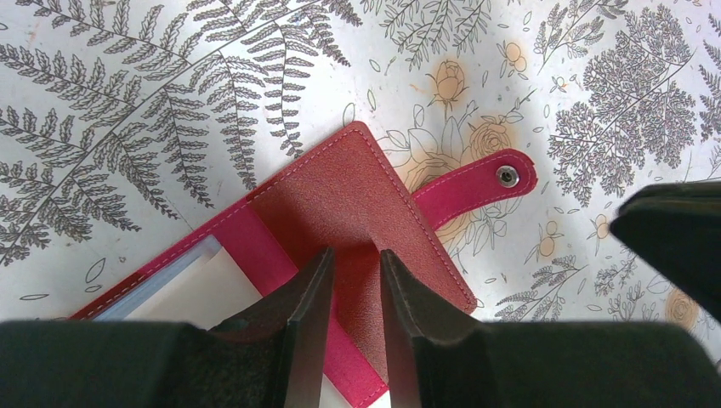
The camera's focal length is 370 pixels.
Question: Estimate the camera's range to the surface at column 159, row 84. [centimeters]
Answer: 12.8 cm

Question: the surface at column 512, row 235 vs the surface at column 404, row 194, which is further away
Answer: The surface at column 512, row 235

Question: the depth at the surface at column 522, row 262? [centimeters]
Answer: 19.7 cm

